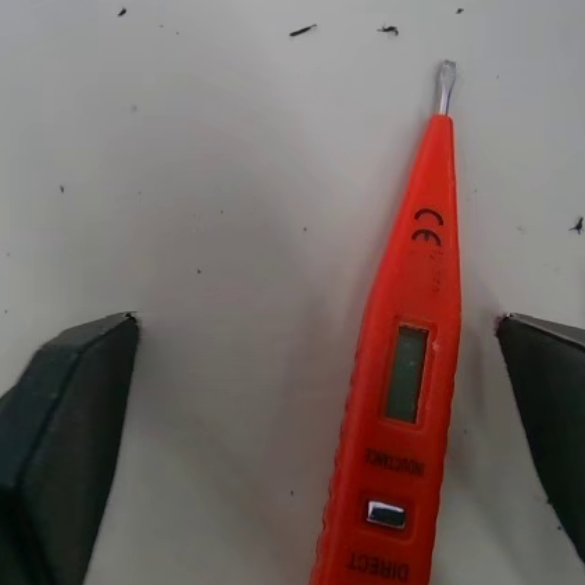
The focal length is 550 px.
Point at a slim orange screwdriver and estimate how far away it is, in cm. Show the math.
Location: (400, 385)
Opposite edges: (359, 336), (456, 354)
Size in the image = √((456 − 359)² + (354 − 336)²) = 99 px
Actual size ≈ 1.7 cm
Depth = focal length × actual size ÷ size in the image = 550 × 1.7 ÷ 99 = 9.4 cm
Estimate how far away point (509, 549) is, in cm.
9.3
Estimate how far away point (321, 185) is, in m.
0.108
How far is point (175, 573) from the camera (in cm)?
8.9
